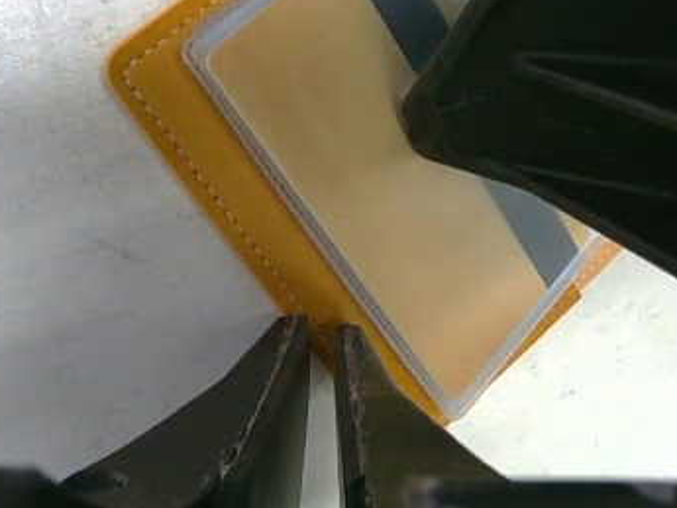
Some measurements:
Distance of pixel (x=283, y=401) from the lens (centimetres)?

11.3 cm.

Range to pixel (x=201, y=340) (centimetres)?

14.5 cm.

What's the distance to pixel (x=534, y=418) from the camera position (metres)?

0.185 m.

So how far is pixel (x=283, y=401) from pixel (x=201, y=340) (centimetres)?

3.7 cm.

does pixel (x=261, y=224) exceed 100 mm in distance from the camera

Yes.

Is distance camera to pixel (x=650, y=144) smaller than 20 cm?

Yes.

